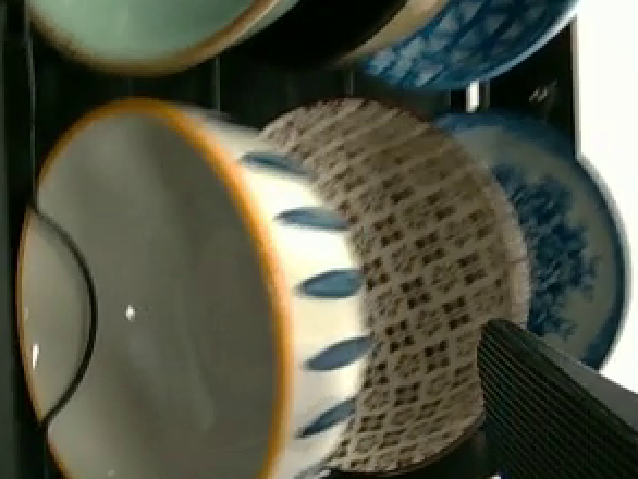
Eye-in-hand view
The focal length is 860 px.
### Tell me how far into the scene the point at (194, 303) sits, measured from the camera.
roughly 21.2 cm

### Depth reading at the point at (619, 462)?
roughly 9.3 cm

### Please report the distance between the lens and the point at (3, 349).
roughly 18.3 cm

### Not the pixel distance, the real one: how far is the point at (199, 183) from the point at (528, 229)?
roughly 14.5 cm

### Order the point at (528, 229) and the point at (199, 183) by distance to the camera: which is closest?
the point at (199, 183)

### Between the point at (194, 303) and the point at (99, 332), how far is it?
roughly 4.9 cm

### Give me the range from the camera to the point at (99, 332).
roughly 24.6 cm

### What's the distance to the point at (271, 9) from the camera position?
roughly 19.7 cm

